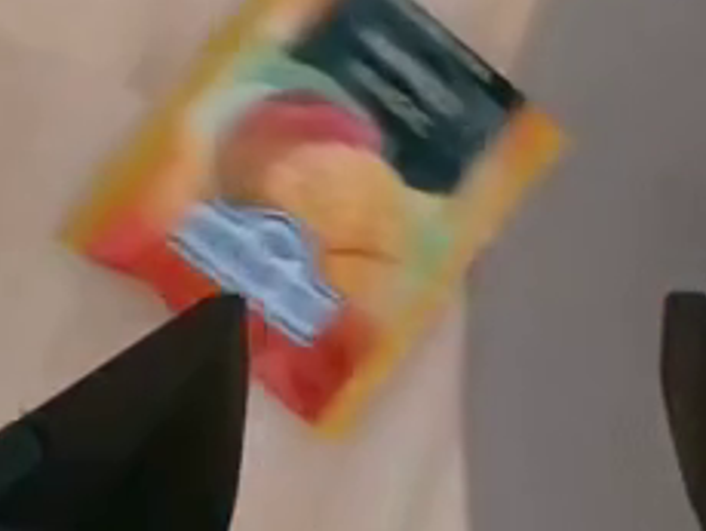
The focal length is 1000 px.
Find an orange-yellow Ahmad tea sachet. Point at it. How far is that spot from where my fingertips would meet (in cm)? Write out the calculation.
Where the fingertips would meet: at (462, 345), depth ≈ 11.0 cm
Orange-yellow Ahmad tea sachet: at (311, 188), depth ≈ 18.4 cm
Ahead = object depth - fingertip depth = 18.4 - 11.0 = 7.4 cm
Right of the fingertips ≈ -2.1 cm
Down from the fingertips ≈ -1.6 cm
Total distance = √(ahead² + right² + down²) = √(7.4² + (-2.1)² + (-1.6)²) = 7.9 cm
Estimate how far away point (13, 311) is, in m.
0.175
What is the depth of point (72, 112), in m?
0.178
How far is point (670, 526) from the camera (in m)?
0.206
